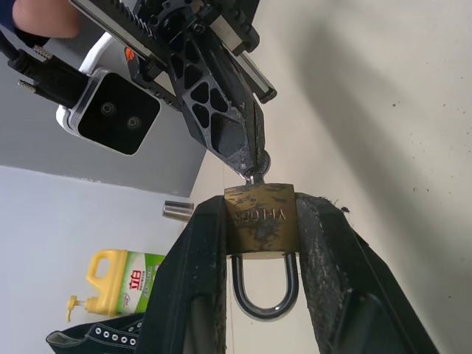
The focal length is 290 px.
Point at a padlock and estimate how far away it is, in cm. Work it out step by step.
Pixel: (262, 223)
Opposite edges: (261, 183), (265, 319)
Size in the image = √((265 − 261)² + (319 − 183)²) = 136 px
Physical size ≈ 4.5 cm
Distance from the camera = focal length × physical size ÷ size in the image = 290 × 4.5 ÷ 136 = 9.6 cm
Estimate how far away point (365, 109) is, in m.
0.187
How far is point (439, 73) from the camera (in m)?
0.140
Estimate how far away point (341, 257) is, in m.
0.063
